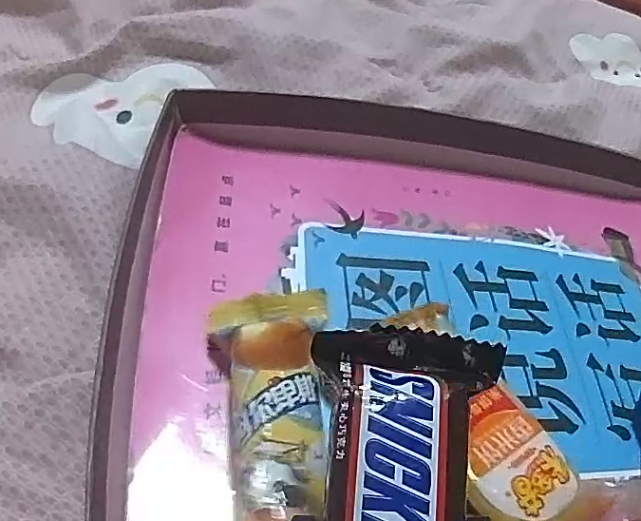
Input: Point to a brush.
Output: not visible
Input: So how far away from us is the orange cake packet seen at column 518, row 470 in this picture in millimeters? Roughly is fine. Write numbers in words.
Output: one hundred fifty millimetres
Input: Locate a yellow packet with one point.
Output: column 272, row 417
